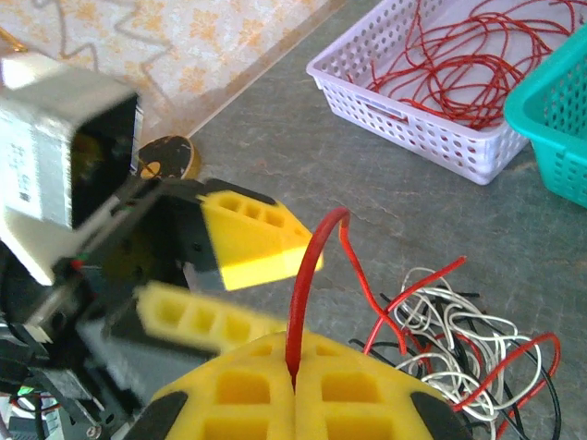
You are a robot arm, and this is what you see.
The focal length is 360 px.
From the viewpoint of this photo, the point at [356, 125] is 47.9 centimeters away.
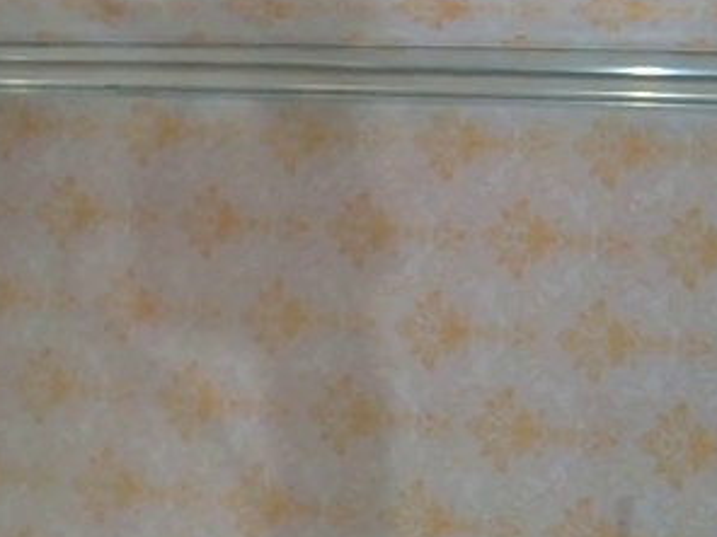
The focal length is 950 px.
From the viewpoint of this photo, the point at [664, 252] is 67.0 centimeters away.
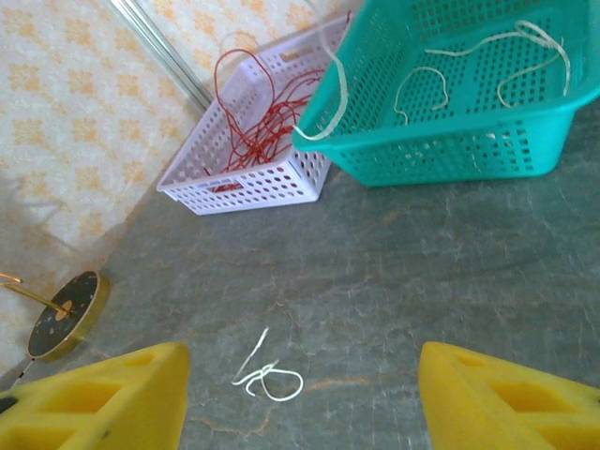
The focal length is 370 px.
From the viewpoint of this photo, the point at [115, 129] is 77.3 centimeters away.
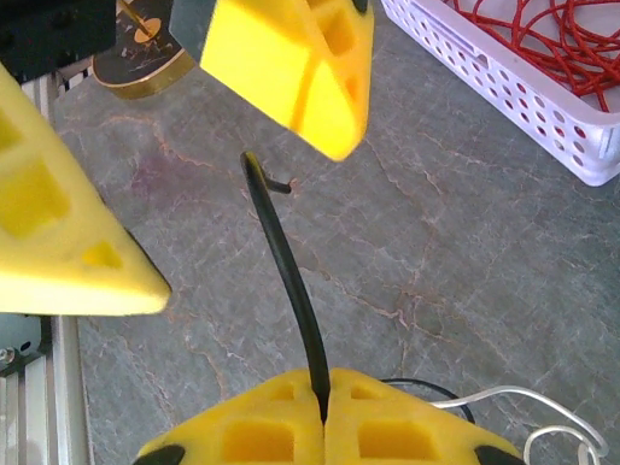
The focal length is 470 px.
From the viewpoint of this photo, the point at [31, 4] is 11.5 centimeters away.
